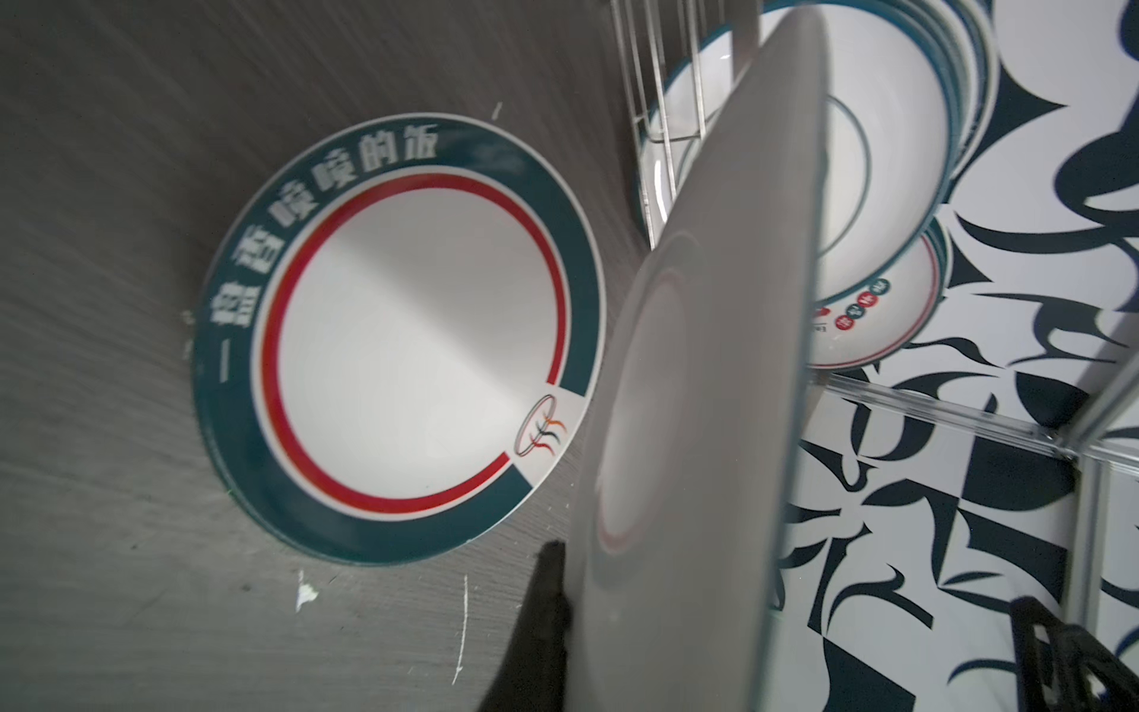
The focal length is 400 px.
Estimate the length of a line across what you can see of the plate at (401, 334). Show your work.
True size ≈ 17.9 cm
Opposite edges: (392, 563), (406, 114)
Apparent size = sqrt((406 - 392)^2 + (563 - 114)^2) = 449 px
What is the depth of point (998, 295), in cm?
59.4
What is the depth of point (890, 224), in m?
0.247
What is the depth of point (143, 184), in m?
0.128
